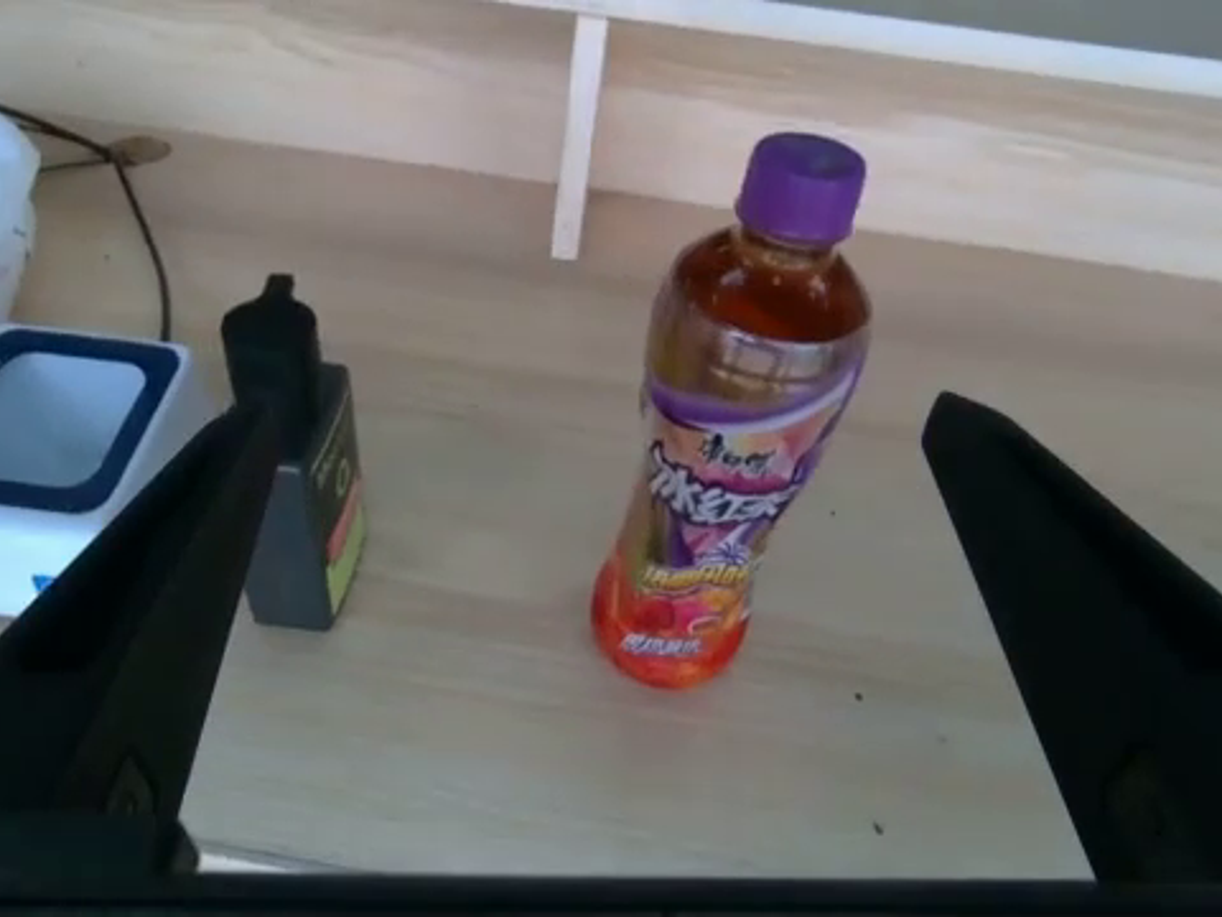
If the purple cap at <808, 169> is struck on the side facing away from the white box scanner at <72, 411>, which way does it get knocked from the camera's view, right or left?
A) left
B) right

A) left

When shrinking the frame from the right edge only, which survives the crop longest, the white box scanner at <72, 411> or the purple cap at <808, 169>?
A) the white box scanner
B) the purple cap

A) the white box scanner

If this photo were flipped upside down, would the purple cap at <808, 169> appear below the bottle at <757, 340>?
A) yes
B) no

A) yes

